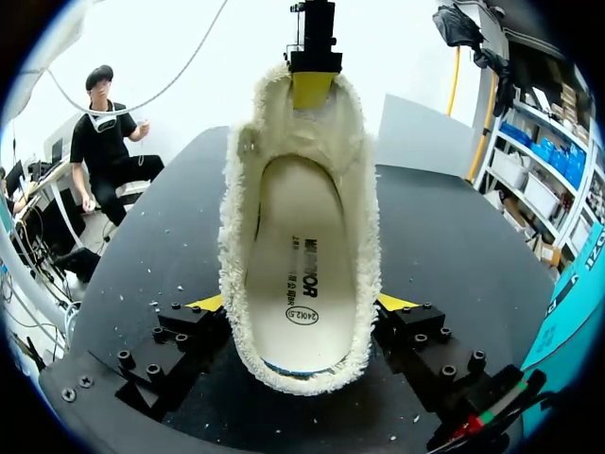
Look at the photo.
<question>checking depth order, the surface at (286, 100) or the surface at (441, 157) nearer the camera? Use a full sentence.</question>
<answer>For the surface at (286, 100) versus the surface at (441, 157), closer to the camera is the surface at (286, 100).</answer>
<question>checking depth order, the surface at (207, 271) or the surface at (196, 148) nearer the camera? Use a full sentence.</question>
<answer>For the surface at (207, 271) versus the surface at (196, 148), closer to the camera is the surface at (207, 271).</answer>
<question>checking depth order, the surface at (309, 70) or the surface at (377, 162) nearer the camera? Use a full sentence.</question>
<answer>For the surface at (309, 70) versus the surface at (377, 162), closer to the camera is the surface at (309, 70).</answer>
